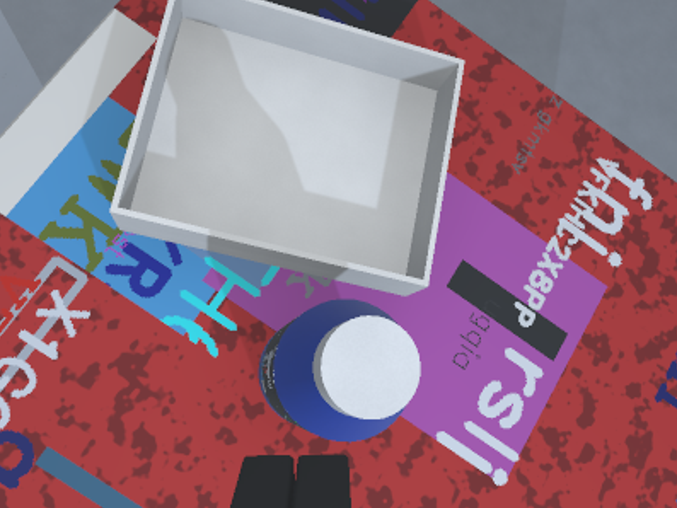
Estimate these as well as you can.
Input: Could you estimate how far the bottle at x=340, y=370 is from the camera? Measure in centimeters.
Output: 17.2 centimeters.
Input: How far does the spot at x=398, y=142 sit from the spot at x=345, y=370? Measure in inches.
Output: 6.2 inches.
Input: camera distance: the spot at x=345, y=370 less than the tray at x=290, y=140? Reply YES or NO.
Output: YES.
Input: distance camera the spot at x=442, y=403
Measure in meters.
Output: 0.281 meters.
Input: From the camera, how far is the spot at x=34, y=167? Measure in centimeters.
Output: 26.3 centimeters.
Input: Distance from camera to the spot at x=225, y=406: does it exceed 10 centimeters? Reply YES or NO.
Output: YES.
